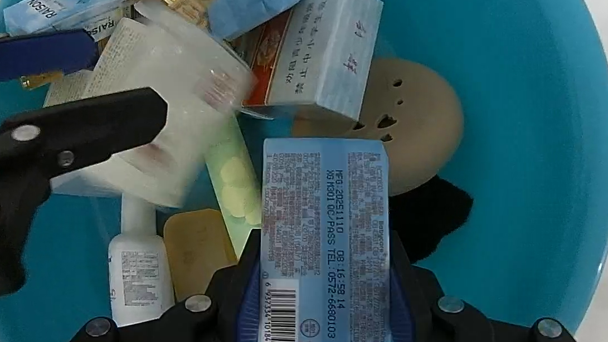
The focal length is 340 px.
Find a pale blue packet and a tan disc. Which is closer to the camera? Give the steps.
Pale blue packet: at (325, 190), depth ~ 10.7 cm
Tan disc: at (409, 109), depth ~ 14.3 cm
Depths: 10.7 < 14.3
Closer: pale blue packet
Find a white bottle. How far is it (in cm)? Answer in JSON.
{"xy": [136, 252], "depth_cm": 16.9}
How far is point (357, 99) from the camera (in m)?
0.144
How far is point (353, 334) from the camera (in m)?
0.090
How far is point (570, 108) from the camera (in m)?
0.091
